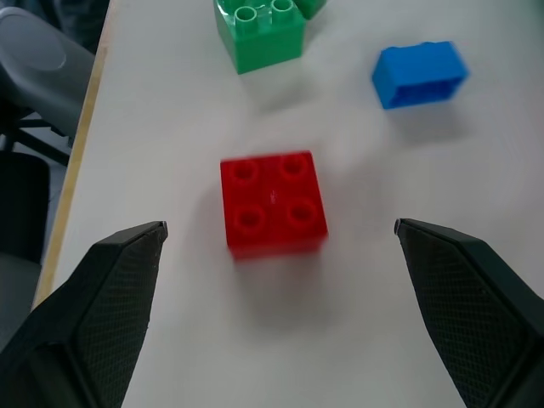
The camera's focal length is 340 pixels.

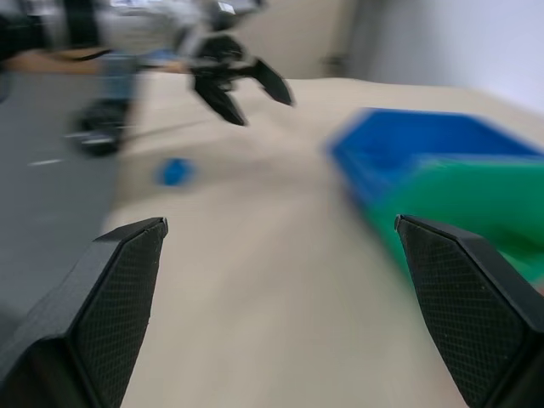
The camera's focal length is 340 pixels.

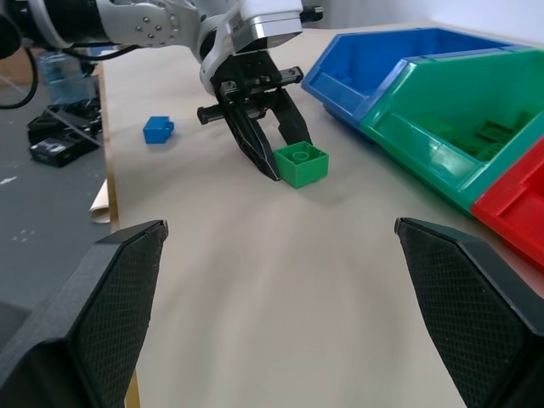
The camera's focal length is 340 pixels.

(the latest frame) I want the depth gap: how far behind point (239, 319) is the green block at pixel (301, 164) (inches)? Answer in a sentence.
The extra depth of the green block at pixel (301, 164) over point (239, 319) is 3 in.
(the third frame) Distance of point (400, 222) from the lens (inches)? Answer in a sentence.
Looking through the camera, point (400, 222) is about 4 in away.
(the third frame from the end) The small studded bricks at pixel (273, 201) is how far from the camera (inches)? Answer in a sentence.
From where the picture was taken, the small studded bricks at pixel (273, 201) is about 4 in away.
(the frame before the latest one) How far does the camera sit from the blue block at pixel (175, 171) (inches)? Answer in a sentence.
The blue block at pixel (175, 171) sits 13 in from the camera.
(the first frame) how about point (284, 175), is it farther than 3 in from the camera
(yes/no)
yes
